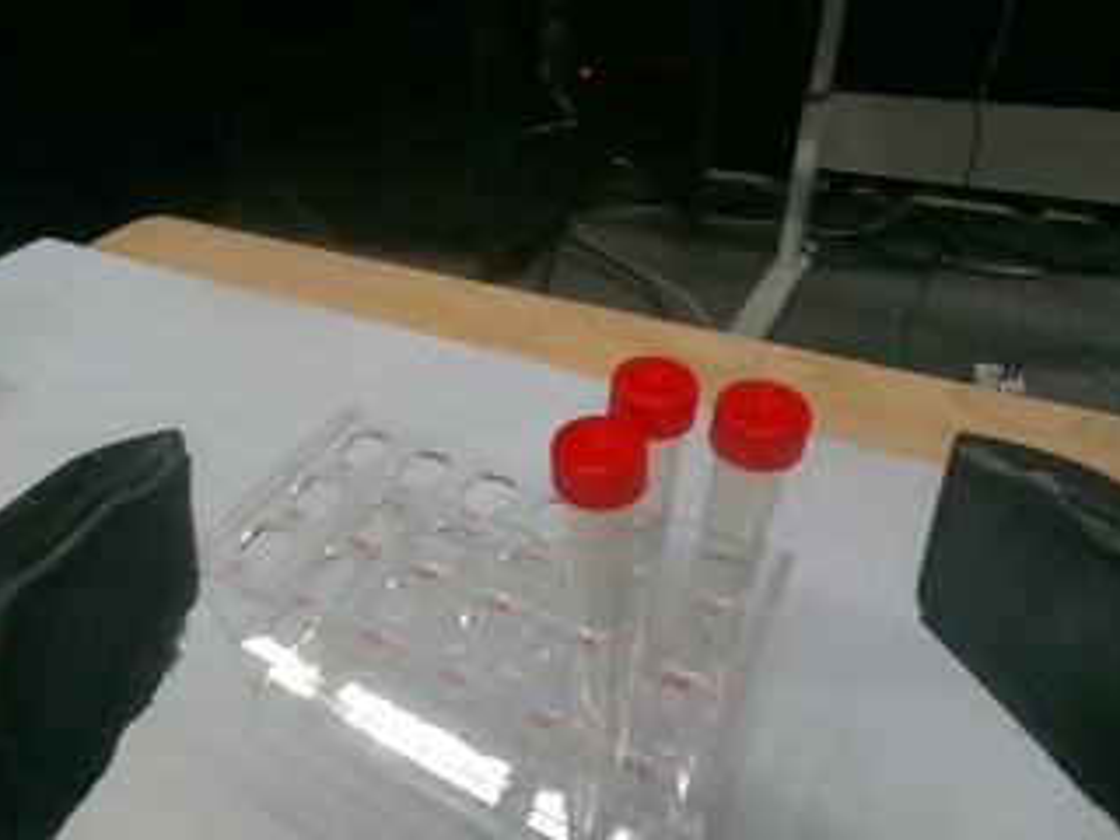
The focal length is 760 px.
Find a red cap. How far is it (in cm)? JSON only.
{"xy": [600, 474], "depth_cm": 15.7}
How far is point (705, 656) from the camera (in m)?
0.185
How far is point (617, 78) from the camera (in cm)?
197.7
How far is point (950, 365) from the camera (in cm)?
138.4
